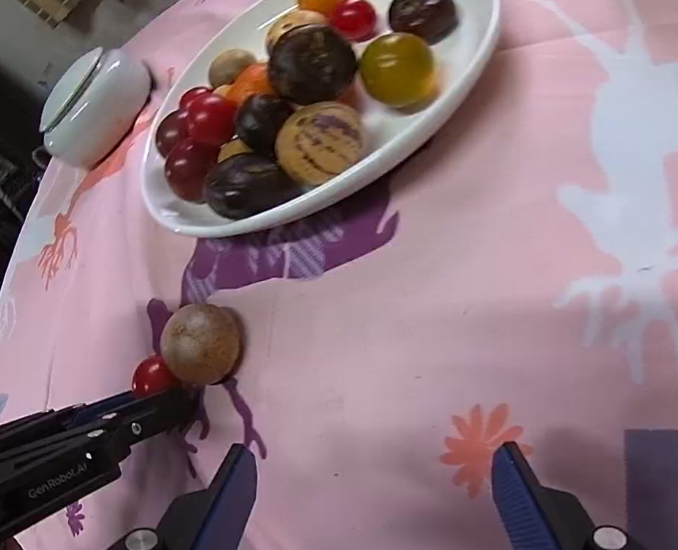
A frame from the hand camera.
Q: how far away is the surface at <174, 325> from the surface at <533, 333>
A) 29.3 cm
B) 53.2 cm
C) 8.9 cm
D) 16.2 cm
A: D
Q: Checking: how far is the surface at <159, 487> from my camera right now?
A) 21.6 cm
B) 47.0 cm
A: A
Q: Report the depth value at the surface at <145, 3>.
A) 60.5 cm
B) 94.7 cm
A: B
Q: What's the z-distance of the surface at <155, 430> from the camera?
A) 19.0 cm
B) 88.8 cm
C) 41.1 cm
A: A
Q: Tell me the distance from the viewpoint to the surface at <174, 325>.
A) 20.9 cm
B) 45.4 cm
C) 4.4 cm
D) 9.6 cm
A: A
Q: Q: distance between the surface at <145, 3> and the surface at <155, 430>?
A) 38.6 cm
B) 67.6 cm
C) 22.1 cm
D) 118.2 cm
A: D
Q: Between the surface at <139, 204> and the surface at <454, 364>, which is further from where the shot was taken?
A) the surface at <454, 364>
B) the surface at <139, 204>
A: B
